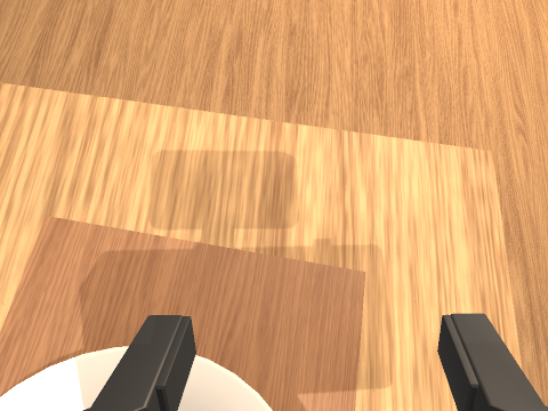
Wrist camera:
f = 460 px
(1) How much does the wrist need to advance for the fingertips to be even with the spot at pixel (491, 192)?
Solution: About 11.3 inches along the axis.
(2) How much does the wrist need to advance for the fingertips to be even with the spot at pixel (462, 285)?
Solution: About 8.7 inches along the axis.
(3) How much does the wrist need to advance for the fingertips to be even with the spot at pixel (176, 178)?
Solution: About 9.6 inches along the axis.
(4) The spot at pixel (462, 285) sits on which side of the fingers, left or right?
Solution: Hmm, right.
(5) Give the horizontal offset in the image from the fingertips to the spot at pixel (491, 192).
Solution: 6.1 inches right, more or less.
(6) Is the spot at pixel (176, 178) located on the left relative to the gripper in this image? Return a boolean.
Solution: True
